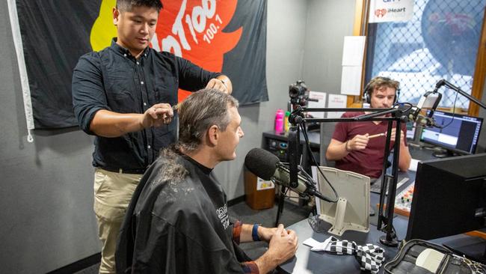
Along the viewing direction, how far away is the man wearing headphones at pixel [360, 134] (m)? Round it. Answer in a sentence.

Its depth is about 2.6 m.

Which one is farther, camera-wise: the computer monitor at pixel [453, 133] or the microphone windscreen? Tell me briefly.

Farther: the computer monitor

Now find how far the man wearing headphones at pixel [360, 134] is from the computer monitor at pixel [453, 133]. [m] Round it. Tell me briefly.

Approximately 0.9 m.

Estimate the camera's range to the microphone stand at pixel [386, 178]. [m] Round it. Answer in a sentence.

That's 1.5 m.

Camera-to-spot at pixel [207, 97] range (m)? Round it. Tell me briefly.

Estimated at 1.4 m.

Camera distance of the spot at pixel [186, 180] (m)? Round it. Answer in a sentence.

I'd say 1.4 m.

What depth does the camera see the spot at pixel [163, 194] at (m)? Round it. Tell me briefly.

About 1.3 m from the camera.

